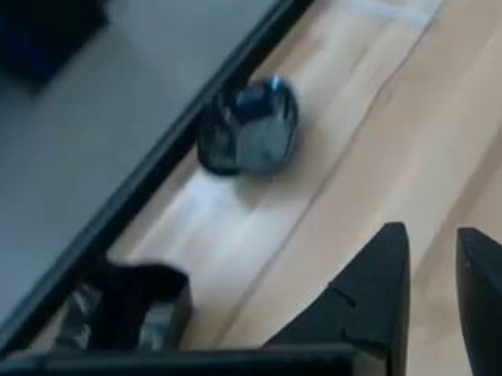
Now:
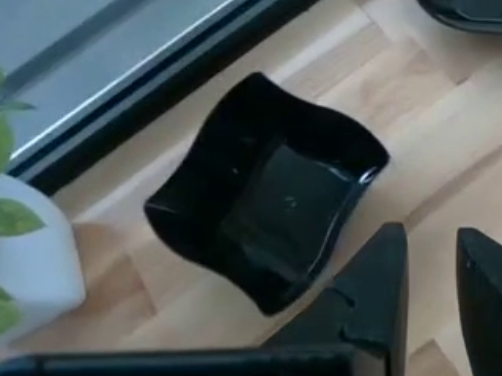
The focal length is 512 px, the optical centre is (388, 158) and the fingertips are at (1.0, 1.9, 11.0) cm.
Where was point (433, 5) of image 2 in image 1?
[225, 169]
